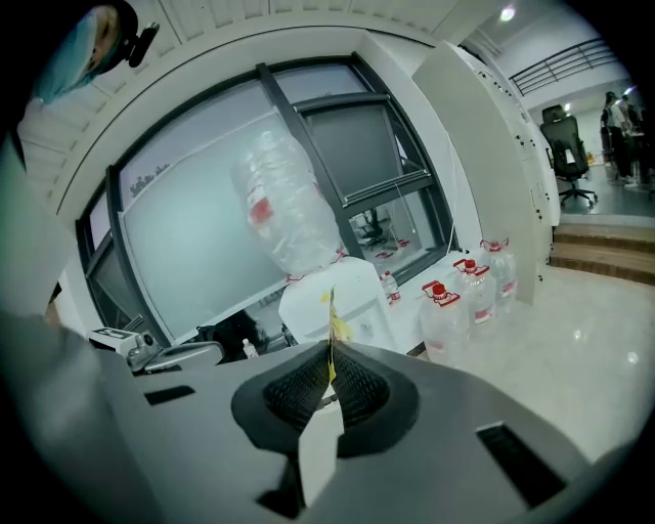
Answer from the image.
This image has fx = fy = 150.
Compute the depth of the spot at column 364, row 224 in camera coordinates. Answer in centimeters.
143.6 centimeters
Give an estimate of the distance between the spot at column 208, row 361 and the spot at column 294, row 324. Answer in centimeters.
25.8 centimeters
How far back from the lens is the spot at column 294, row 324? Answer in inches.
16.5 inches
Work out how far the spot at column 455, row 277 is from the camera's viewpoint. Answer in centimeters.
90.3 centimeters
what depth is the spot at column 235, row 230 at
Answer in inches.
38.1 inches
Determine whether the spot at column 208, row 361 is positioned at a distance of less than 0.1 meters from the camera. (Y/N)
N
